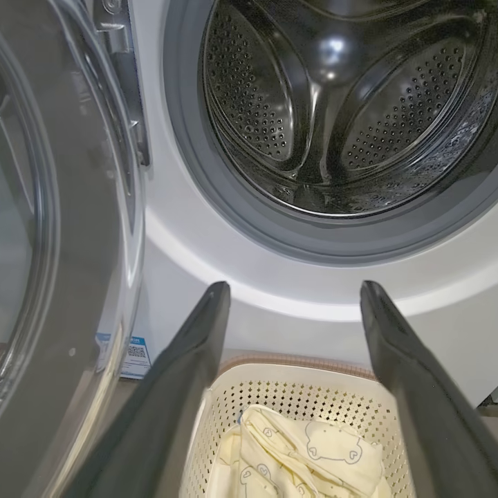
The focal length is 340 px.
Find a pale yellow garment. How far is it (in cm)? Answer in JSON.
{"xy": [292, 458], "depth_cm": 40.2}
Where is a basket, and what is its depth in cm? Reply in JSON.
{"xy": [308, 393], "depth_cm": 48.9}
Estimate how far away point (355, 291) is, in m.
0.41
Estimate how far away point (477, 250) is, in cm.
36.5
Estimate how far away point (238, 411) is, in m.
0.48
